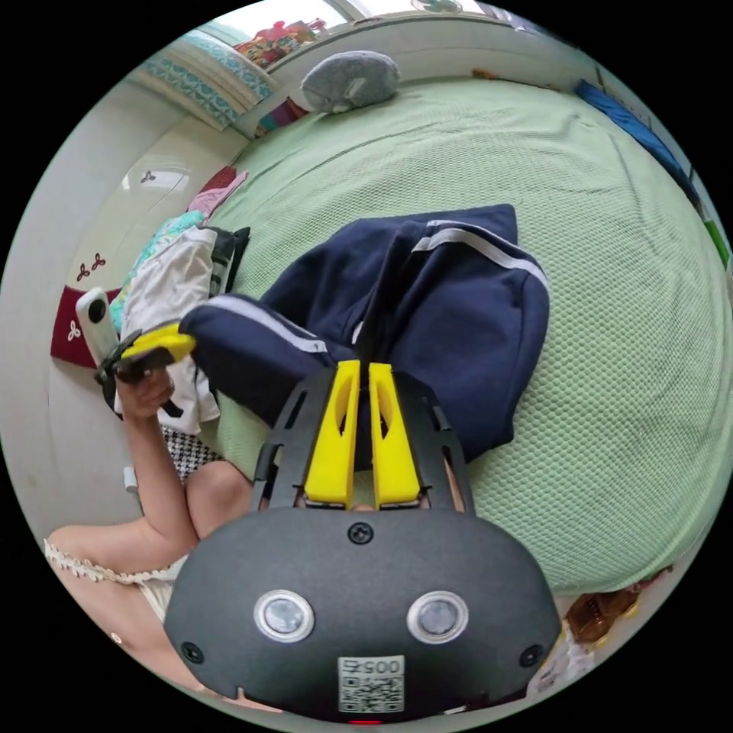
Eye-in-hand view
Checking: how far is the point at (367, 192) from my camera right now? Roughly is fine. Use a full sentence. The picture puts the point at (367, 192) at a depth of 27 centimeters.
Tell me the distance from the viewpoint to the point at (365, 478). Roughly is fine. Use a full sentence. Seen from the camera, the point at (365, 478) lies at a depth of 20 centimeters.
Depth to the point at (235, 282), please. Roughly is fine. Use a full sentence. From where the picture was taken, the point at (235, 282) is about 38 centimeters away.
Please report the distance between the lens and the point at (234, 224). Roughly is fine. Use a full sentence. Looking through the camera, the point at (234, 224) is about 49 centimeters away.
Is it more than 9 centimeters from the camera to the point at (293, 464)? No.
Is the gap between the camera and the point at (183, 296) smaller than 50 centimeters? Yes.
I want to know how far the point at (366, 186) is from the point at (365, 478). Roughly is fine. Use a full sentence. The distance separating the point at (366, 186) and the point at (365, 478) is roughly 41 centimeters.
